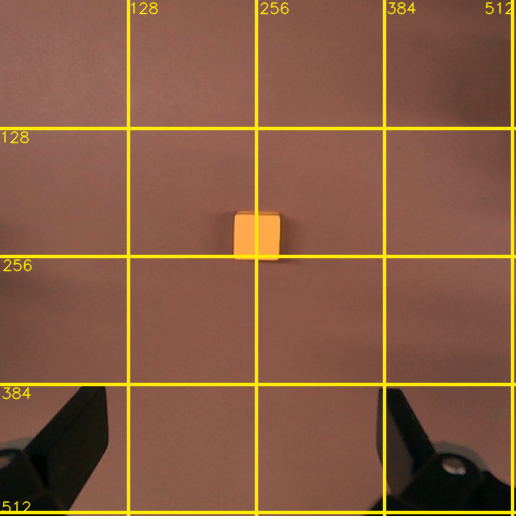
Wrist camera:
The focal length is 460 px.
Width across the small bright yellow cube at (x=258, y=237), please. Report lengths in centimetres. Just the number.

5.2

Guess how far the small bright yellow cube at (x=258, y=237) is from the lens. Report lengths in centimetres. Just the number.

49.6

